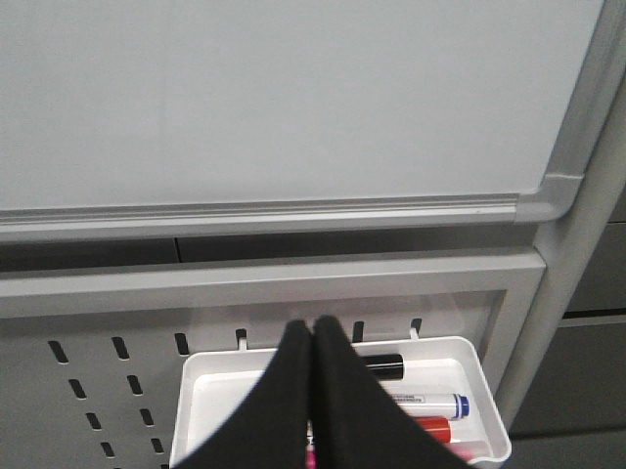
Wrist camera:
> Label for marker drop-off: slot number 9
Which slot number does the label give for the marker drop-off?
Slot number 9
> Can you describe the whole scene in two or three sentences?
A smooth, pale board in a grey frame fills the upper part of the view, with a slotted grey panel beneath it. A white tray holding several marker-like cylinders hangs on the slotted panel. A blurry dark shape, likely part of the gripper, covers the bottom centre.
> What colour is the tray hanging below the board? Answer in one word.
White
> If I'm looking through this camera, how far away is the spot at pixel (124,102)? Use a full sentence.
In camera coordinates, the spot at pixel (124,102) has a depth of 252 millimeters.
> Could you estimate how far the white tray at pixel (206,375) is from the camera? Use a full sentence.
From where the picture was taken, the white tray at pixel (206,375) is about 375 millimeters away.
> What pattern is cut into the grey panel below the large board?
It has rows of short, dark, slanted slots.
